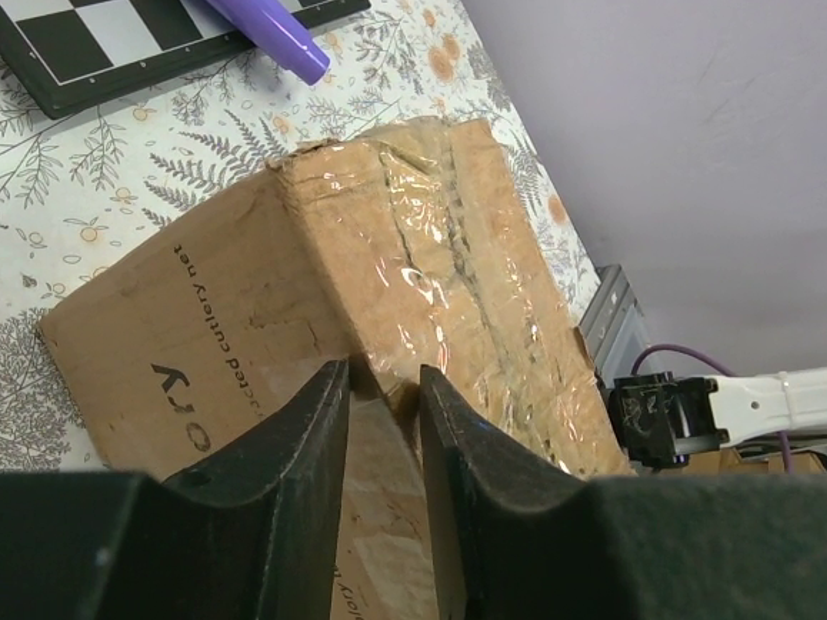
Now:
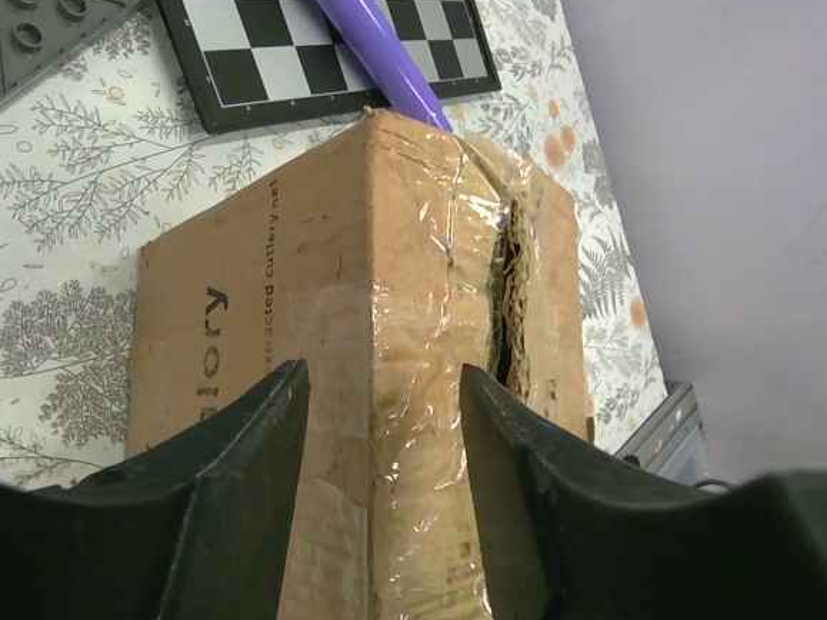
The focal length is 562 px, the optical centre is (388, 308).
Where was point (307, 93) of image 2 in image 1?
[157, 50]
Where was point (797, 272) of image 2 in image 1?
[695, 134]
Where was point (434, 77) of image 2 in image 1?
[296, 6]
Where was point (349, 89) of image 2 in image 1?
[204, 36]
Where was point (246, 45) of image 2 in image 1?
[67, 5]
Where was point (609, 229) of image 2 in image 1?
[512, 132]
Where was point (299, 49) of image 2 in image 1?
[133, 0]
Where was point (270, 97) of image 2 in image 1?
[115, 63]
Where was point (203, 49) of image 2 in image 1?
[15, 19]
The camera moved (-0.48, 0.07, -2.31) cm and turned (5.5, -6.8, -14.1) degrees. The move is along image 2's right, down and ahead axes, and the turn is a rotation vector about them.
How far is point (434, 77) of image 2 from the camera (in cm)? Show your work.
Same point in image 1: (296, 6)
Lens distortion: small
Corrected for the turn = (296, 6) rotated by (-5.5, 6.8, 14.1) degrees = (431, 69)
Parallax in y = 69 − 77 = -8 px, too small to triangulate
Depth by eye ≈ 48.0 cm
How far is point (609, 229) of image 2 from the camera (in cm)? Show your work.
Same point in image 1: (512, 132)
Lens distortion: small
Corrected for the turn = (512, 132) rotated by (-5.5, 6.8, 14.1) degrees = (614, 228)
Parallax in x = 614 − 609 = 5 px, too small to triangulate
Depth by eye ≈ 68.8 cm
